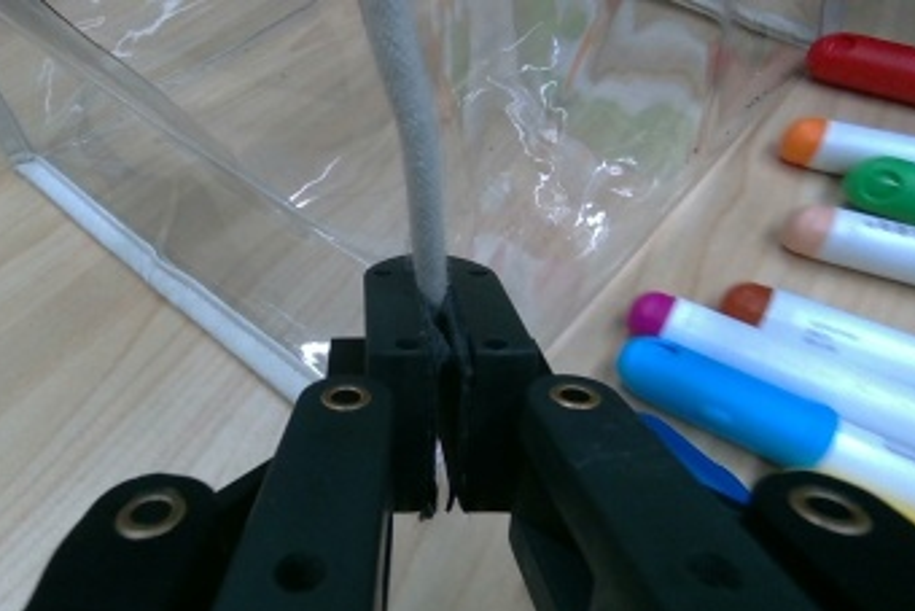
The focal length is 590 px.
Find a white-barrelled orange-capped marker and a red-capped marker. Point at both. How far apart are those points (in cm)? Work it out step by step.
White-barrelled orange-capped marker: pixel (894, 248), depth ~ 16.2 cm
Red-capped marker: pixel (902, 74), depth ~ 20.6 cm
Gap in the image plane ~ 7.9 cm
Depth gap = 20.6 - 16.2 = 4.4 cm
Total distance = sqrt(gap in the image plane**2 + depth gap**2) = sqrt(7.9**2 + 4.4**2) = 9.0 cm
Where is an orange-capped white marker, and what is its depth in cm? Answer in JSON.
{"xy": [827, 144], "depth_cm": 18.6}
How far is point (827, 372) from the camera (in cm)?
14.0
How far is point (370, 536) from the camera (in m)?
0.055
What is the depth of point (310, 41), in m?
0.260
